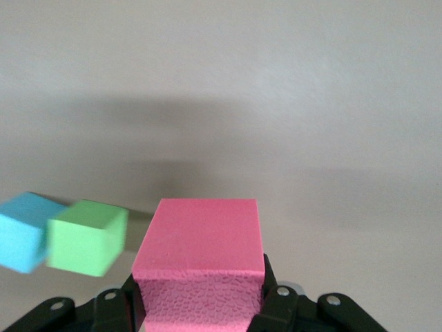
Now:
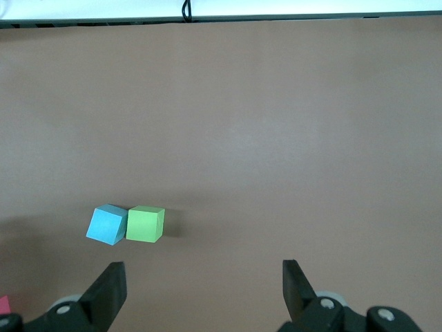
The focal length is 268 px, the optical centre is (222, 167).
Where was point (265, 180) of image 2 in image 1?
[306, 178]
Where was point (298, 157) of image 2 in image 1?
[374, 142]
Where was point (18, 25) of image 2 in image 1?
out of view
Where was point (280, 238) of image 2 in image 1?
[314, 270]
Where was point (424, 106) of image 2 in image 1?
out of view
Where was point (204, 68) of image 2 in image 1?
out of view
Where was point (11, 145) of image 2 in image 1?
out of view
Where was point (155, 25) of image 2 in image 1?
out of view
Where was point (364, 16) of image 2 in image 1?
out of view
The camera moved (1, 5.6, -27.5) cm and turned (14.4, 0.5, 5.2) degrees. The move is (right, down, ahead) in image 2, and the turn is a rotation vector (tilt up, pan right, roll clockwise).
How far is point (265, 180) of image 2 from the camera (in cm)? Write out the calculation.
Same point in image 1: (306, 178)
Lens distortion: small
Corrected for the turn = (306, 178) rotated by (-14.4, -0.5, -5.2) degrees = (311, 239)
Shift in y = 239 - 180 = 59 px
Pixels from centre = 239 - 167 = 72 px
Depth = (focal length * move down - pixels from centre * move ahead) / shift = (268 * 5.6 - 72 * (-27.5)) / 59 = (1500.8 - (-1980)) / 59 = 3480.8 / 59 = 59.0 cm
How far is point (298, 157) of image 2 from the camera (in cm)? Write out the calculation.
Same point in image 1: (374, 142)
Lens distortion: small
Corrected for the turn = (374, 142) rotated by (-14.4, -0.5, -5.2) degrees = (371, 196)
Shift in x = 371 - 298 = 73 px
Pixels from centre = 371 - 222 = 149 px
Depth = (focal length * move right - pixels from centre * move ahead) / shift = (268 * 1 - 149 * (-27.5)) / 73 = (268 - (-4097.5)) / 73 = 4365.5 / 73 = 59.8 cm
